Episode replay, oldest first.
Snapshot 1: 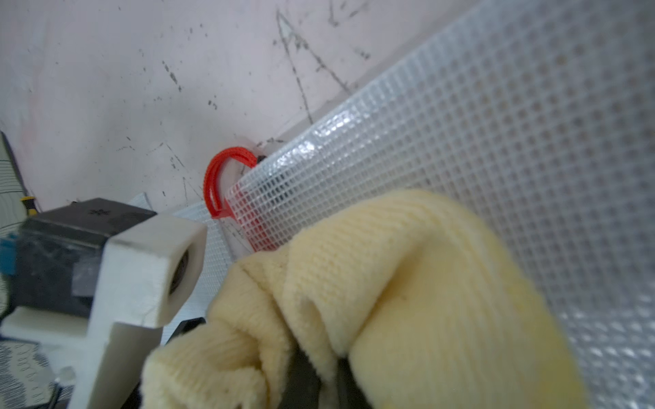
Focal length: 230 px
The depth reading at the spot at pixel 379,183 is 81 mm.
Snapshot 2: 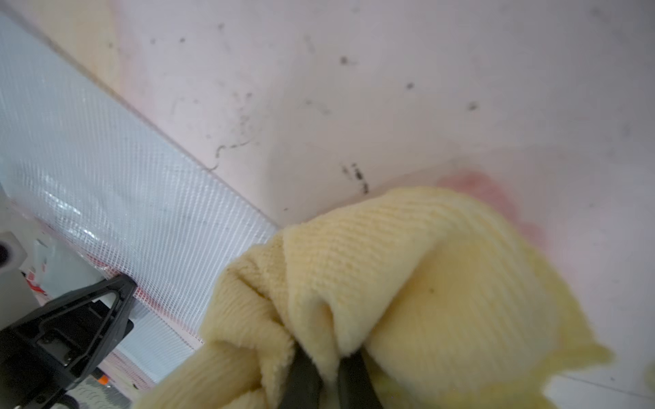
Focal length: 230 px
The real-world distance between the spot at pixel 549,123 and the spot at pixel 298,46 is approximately 77 mm.
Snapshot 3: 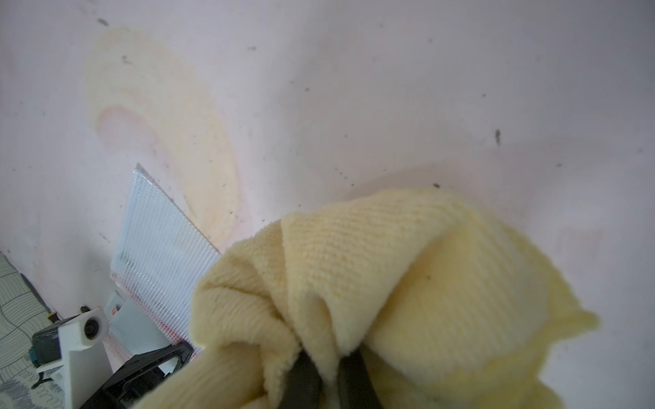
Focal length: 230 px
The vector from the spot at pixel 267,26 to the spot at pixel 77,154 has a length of 236 mm.
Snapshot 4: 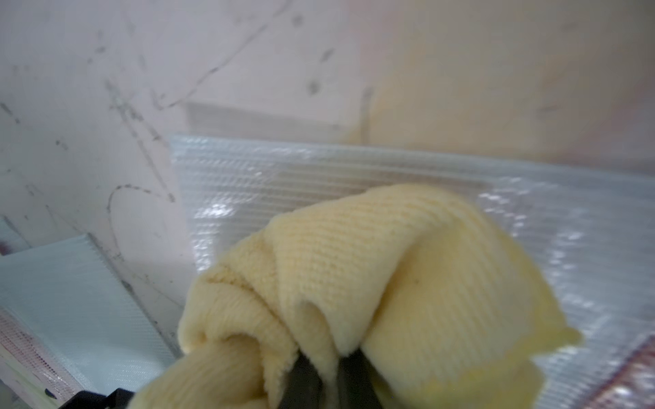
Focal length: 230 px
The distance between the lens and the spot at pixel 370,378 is 70 mm.
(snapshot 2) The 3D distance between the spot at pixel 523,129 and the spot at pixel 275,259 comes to 88 mm.
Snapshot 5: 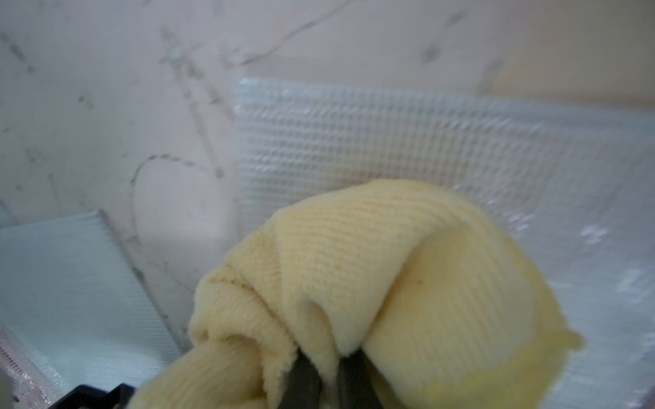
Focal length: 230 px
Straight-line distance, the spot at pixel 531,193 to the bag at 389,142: 47 mm.
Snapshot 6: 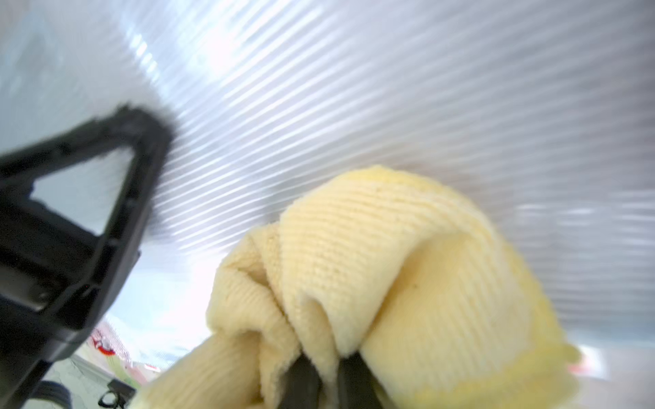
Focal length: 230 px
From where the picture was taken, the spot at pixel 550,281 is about 68 mm away.
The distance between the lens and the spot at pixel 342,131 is 71 mm.
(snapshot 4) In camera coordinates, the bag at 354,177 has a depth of 80 mm.
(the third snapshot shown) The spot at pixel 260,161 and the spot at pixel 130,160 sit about 128 mm from each other.
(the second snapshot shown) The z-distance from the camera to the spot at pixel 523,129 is 66 mm.
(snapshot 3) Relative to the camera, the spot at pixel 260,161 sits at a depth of 129 mm.
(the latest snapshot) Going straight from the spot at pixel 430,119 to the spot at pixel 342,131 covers 25 mm.
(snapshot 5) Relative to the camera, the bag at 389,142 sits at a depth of 77 mm.
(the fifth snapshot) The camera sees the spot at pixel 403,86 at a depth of 70 mm.
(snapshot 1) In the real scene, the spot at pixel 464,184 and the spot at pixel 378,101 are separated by 36 mm, point to point.
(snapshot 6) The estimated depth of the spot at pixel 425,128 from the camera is 63 mm.
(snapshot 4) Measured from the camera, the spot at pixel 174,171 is 101 mm away.
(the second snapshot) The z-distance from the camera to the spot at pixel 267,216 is 115 mm.
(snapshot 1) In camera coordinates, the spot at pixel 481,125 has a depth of 63 mm.
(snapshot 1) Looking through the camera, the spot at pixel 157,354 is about 73 mm away.
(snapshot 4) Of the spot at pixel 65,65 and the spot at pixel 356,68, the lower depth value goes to the spot at pixel 356,68.
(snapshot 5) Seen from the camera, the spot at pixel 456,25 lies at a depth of 63 mm.
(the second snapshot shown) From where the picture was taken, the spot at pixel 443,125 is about 72 mm away.
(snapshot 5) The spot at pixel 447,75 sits 67 mm from the camera.
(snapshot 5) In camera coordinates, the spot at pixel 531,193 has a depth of 72 mm.
